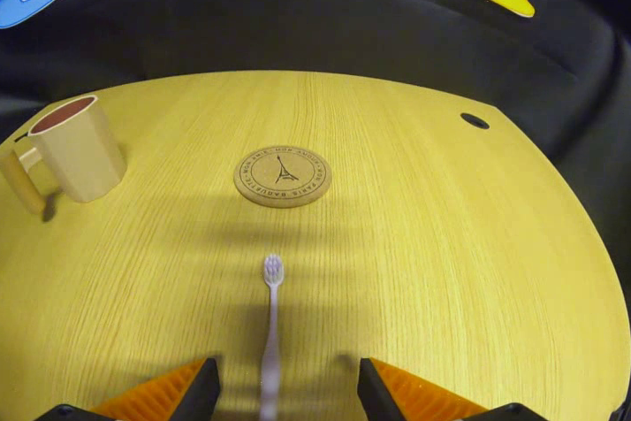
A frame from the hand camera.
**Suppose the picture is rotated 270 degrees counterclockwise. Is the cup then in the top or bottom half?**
Top

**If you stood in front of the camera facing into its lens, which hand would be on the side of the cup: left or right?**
Right

